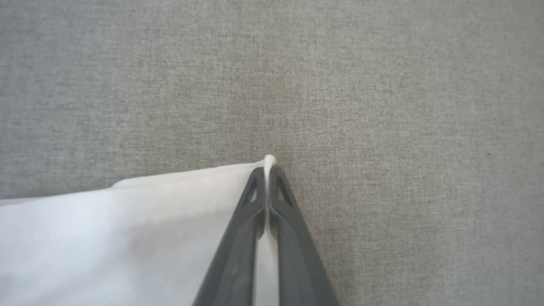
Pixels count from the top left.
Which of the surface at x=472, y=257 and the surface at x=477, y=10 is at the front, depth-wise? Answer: The surface at x=472, y=257.
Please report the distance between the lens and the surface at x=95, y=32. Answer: 10.8 cm.
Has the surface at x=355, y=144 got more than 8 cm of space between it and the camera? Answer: Yep.
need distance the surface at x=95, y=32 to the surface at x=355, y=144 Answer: 13.9 cm.
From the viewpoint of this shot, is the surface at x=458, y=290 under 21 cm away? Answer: Yep.
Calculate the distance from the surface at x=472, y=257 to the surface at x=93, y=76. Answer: 21.0 cm.
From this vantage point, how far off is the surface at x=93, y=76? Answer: 10.4 cm.
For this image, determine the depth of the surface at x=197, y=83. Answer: 10.7 cm.
